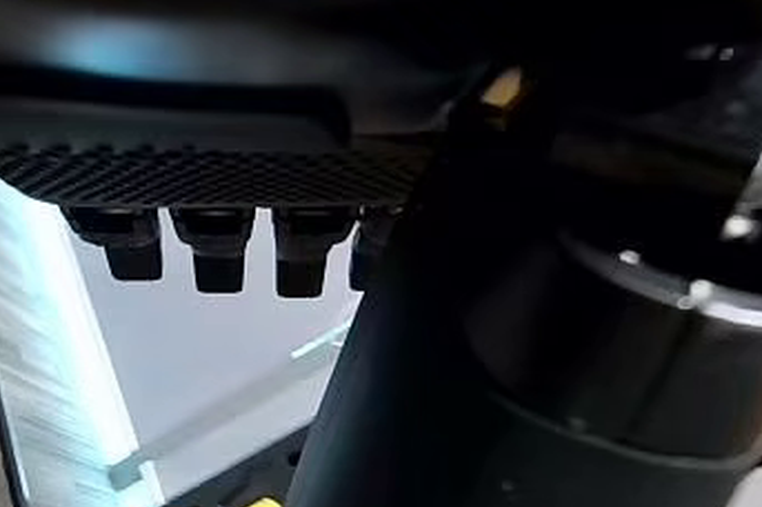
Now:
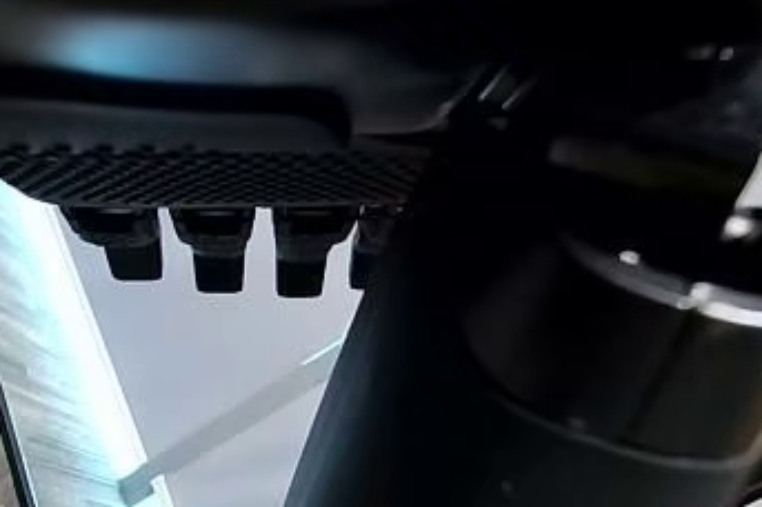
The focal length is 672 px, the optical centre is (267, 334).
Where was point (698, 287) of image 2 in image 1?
on the gripper
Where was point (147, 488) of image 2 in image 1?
[136, 473]
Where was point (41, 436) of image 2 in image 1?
[32, 417]
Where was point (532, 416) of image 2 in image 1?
on the gripper
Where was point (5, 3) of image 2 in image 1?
on the gripper
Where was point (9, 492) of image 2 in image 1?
out of view
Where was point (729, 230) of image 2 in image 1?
on the gripper
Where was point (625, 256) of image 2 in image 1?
on the gripper
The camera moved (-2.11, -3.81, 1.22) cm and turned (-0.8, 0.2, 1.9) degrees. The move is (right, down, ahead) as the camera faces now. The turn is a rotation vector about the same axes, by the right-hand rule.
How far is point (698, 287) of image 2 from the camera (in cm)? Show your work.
In image 1: it moves with the camera, so can't triangulate
Depth by eye ≈ 5.5 cm
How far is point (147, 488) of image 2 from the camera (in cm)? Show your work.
In image 1: (136, 473)
Lens distortion: small
Corrected for the turn = (136, 473) rotated by (0.8, -0.2, -1.9) degrees = (138, 468)
Shift in y = 468 - 488 = -20 px
Pixels from centre = 468 - 334 = 134 px
Depth = (focal length · move down - pixels from centre · move ahead) / shift = (672 · (-3.81) - 134 · 1.22) / (-20) = (-2560.32 - 163.48) / (-20) = -2723.8 / (-20) = 136.2 cm
